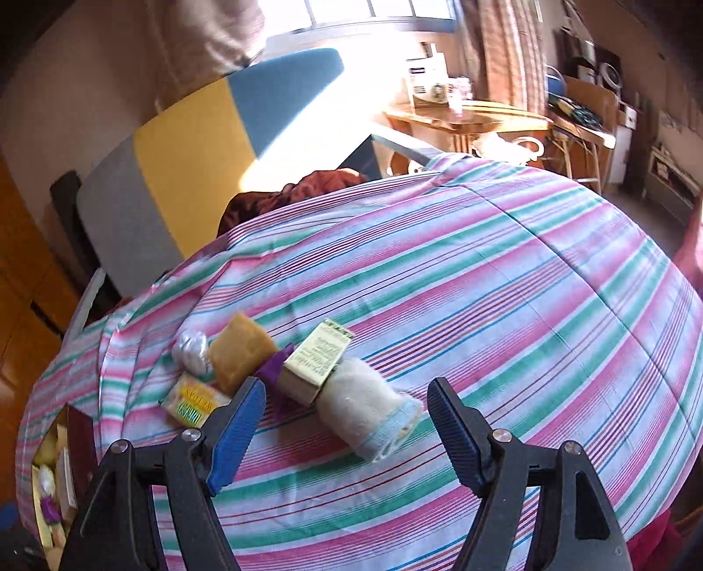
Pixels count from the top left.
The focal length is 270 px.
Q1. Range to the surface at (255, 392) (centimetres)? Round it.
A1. 11cm or so.

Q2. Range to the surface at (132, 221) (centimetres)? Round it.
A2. 71cm or so.

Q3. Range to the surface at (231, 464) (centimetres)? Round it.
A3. 7cm or so.

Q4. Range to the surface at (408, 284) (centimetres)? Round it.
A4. 29cm or so.

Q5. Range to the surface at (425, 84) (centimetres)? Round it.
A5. 73cm or so.

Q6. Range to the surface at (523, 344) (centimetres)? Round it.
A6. 21cm or so.

